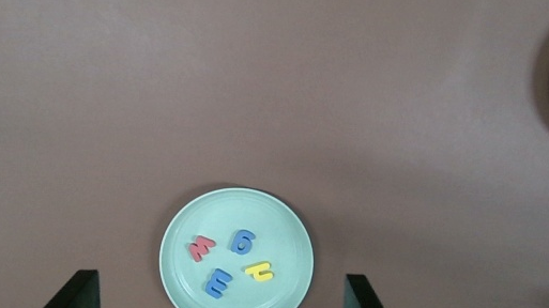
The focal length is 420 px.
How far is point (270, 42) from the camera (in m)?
0.535
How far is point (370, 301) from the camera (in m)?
0.128
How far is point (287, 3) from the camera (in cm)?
53.1
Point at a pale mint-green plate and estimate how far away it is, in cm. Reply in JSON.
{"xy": [252, 306], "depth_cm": 56.2}
